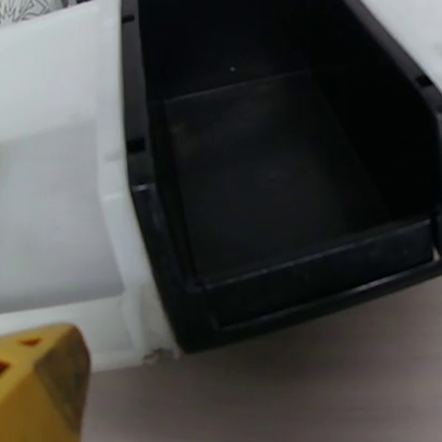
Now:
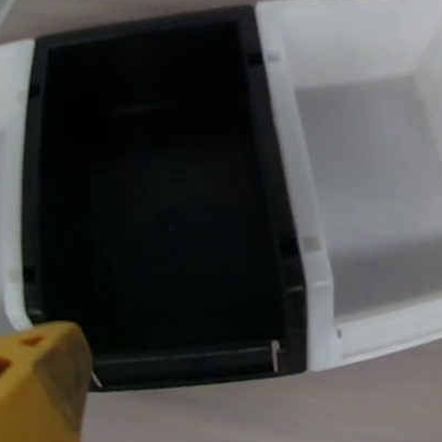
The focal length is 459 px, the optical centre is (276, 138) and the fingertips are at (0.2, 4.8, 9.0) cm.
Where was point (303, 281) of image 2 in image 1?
out of view
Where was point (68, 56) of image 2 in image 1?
out of view
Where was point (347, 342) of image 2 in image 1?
out of view
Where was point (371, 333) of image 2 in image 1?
out of view
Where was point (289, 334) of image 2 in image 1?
out of view
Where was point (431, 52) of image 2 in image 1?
out of view
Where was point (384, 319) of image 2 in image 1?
out of view
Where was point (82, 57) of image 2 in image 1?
[170, 6]
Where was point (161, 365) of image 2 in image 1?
[304, 270]
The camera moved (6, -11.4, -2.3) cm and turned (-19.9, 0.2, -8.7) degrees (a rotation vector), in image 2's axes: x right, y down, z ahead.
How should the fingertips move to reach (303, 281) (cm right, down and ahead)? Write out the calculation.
In image 1: out of view, so can't triangulate
Depth by eye ~ 17.5 cm
Right of the camera ~ 1.1 cm
Down from the camera ~ 5.7 cm
Offset = (right, down, depth) - fingertips = (1.1, 5.7, 17.5) - (0.2, 4.8, 9.0) = (0.9, 0.9, 8.5) cm
Would the fingertips close on that exact spot? no
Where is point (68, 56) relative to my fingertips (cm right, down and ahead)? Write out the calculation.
In image 1: out of view, so can't triangulate
Depth by eye ~ 21.7 cm
Right of the camera ~ -10.9 cm
Down from the camera ~ -4.3 cm
Offset = (right, down, depth) - fingertips = (-10.9, -4.3, 21.7) - (0.2, 4.8, 9.0) = (-11.1, -9.1, 12.7) cm
Would the fingertips close on that exact spot? no
